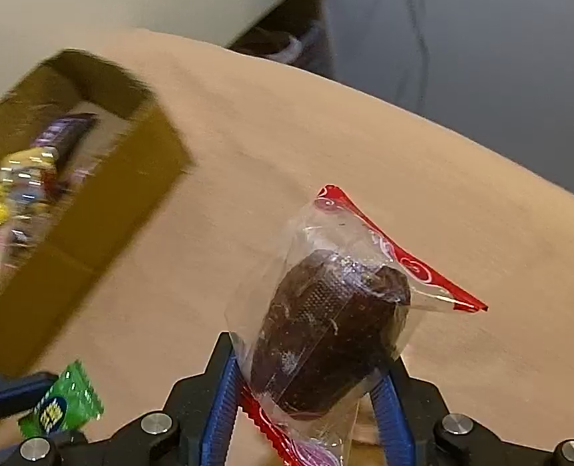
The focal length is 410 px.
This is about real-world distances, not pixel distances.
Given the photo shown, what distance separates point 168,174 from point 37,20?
239mm

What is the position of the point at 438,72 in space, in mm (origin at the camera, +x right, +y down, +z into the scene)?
(261, -282, 642)

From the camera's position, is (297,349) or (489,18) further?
(489,18)

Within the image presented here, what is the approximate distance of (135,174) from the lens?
0.706 ft

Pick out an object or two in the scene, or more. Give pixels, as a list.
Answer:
- clear-wrapped dark snack (332, 341)

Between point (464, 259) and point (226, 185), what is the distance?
5.57 inches

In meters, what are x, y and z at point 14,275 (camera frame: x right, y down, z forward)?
(-0.136, 0.020, 0.172)

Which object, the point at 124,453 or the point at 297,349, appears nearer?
the point at 124,453

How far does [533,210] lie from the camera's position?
197 mm

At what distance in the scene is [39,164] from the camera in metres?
0.237

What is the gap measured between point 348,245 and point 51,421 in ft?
0.395

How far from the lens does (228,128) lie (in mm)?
265

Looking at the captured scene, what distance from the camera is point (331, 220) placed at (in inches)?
3.83

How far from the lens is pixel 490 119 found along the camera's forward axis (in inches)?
25.35

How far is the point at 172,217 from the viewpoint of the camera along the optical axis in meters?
0.241

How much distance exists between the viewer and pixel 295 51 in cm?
66.0

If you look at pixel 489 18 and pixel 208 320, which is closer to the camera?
pixel 208 320

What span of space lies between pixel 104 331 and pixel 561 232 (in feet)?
0.858
